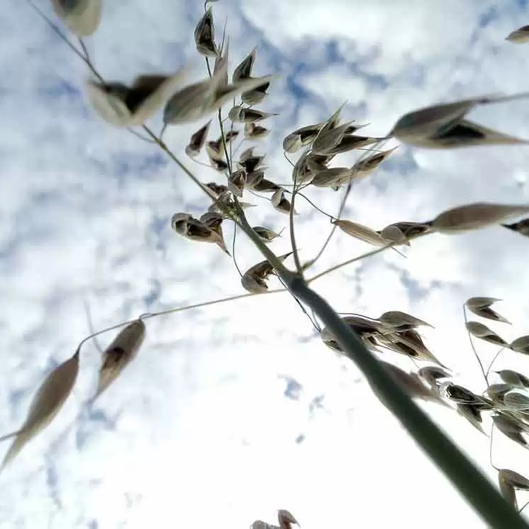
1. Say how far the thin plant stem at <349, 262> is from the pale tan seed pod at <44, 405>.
5 centimeters
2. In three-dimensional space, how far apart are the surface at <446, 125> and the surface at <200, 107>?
4 centimeters
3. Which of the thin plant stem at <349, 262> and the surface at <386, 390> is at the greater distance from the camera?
the thin plant stem at <349, 262>
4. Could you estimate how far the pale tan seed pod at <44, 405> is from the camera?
9 centimeters
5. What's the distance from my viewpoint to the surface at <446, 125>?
9 centimeters
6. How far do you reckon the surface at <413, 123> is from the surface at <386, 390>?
4 centimeters
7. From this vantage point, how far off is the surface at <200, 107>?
9 centimeters
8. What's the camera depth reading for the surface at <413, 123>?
9 centimeters
